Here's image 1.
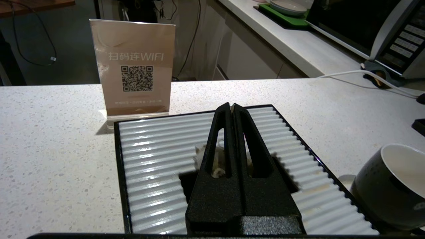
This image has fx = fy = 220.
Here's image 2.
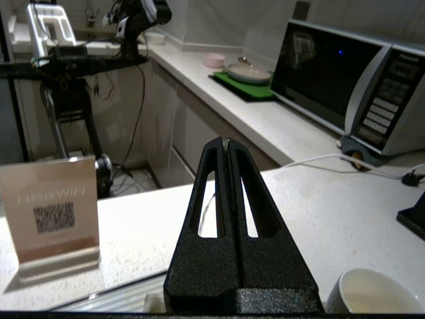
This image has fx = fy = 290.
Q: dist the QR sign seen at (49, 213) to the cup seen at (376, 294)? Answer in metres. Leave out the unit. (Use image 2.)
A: 0.390
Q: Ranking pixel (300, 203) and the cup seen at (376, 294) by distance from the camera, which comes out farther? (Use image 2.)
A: pixel (300, 203)
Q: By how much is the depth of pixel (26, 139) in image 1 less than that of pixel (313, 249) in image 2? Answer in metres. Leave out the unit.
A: 0.189
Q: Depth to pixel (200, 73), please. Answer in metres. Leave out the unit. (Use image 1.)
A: 1.801
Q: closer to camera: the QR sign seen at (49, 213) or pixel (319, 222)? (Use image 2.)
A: QR sign seen at (49, 213)
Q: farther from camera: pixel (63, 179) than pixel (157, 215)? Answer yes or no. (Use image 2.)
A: no
